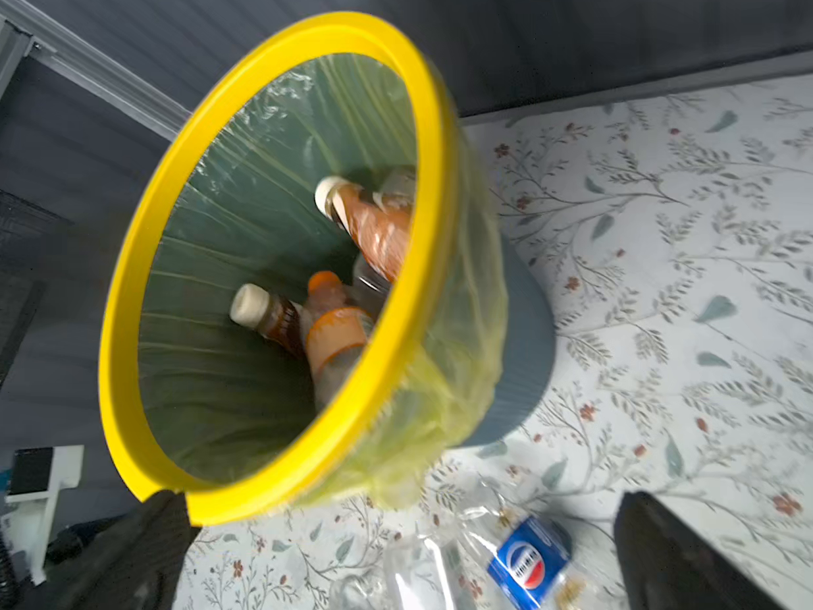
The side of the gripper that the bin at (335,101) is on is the left.
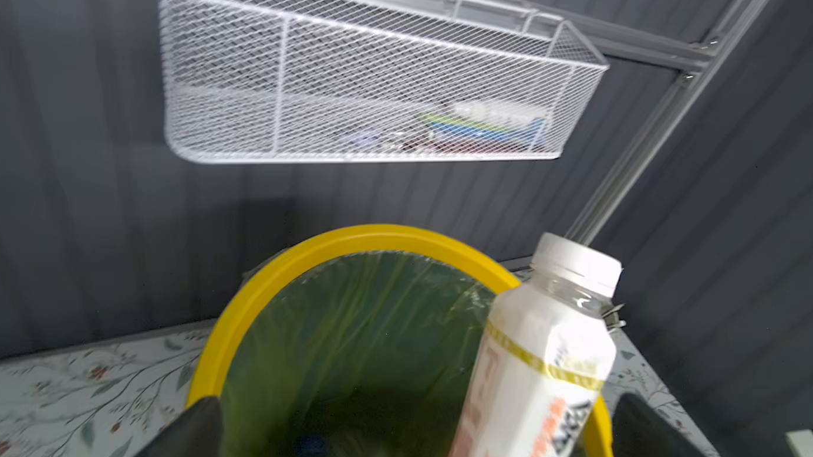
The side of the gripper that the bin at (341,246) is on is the left.
